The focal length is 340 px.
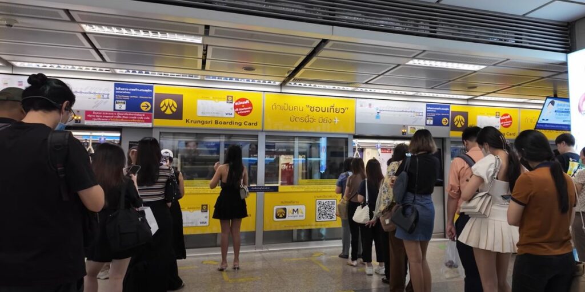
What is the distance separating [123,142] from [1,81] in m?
1.89

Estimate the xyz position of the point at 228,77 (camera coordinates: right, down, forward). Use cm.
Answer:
(-107, -114, 565)

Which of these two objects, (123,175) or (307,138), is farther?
(307,138)

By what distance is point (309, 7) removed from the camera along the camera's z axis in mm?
3562

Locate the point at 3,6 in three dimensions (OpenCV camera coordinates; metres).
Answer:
(-2.53, -1.22, 2.96)

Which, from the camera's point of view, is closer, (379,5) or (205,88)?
(379,5)

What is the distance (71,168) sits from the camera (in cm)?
152

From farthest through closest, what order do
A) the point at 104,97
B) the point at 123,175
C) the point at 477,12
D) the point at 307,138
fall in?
the point at 307,138 → the point at 104,97 → the point at 477,12 → the point at 123,175

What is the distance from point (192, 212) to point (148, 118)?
168 cm

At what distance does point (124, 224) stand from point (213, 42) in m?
2.31

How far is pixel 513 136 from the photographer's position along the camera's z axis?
7.38 meters

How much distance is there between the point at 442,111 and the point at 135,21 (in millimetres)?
5941

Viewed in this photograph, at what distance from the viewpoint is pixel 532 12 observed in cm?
413

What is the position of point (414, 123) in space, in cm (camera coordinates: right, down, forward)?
(246, -45, 681)

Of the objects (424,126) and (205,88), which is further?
(424,126)

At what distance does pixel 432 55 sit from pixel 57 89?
395 centimetres

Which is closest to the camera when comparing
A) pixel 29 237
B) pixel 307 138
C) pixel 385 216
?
pixel 29 237

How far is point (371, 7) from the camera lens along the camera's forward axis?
12.3 ft

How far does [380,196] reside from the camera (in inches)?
136

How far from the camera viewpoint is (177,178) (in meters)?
4.01

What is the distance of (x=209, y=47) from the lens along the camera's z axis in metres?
4.04

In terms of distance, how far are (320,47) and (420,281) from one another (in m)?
2.71

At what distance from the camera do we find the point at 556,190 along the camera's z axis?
2.01 m
